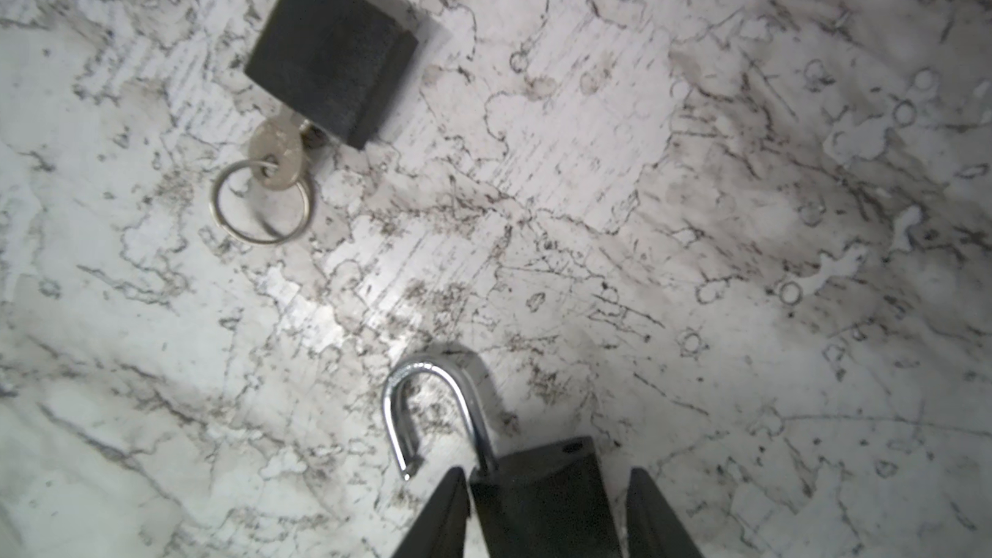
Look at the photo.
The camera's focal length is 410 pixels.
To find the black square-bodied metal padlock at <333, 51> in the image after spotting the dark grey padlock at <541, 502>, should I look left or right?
left
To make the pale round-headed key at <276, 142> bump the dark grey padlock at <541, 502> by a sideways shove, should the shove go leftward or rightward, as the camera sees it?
rightward
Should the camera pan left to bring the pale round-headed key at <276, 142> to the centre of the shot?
yes
